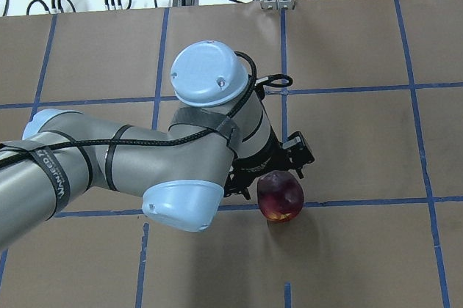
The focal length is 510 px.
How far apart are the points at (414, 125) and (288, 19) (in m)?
0.35
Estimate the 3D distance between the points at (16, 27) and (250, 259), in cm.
74.0
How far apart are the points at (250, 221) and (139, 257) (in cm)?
19.5
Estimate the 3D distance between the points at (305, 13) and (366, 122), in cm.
28.9
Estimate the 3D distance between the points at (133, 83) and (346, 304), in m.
0.59
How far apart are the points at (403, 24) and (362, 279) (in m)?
0.55
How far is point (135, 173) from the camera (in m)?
0.53
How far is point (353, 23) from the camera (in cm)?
104.3
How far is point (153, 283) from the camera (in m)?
0.84
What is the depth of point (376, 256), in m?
0.84
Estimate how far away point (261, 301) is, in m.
0.82
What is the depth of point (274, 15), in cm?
105.2
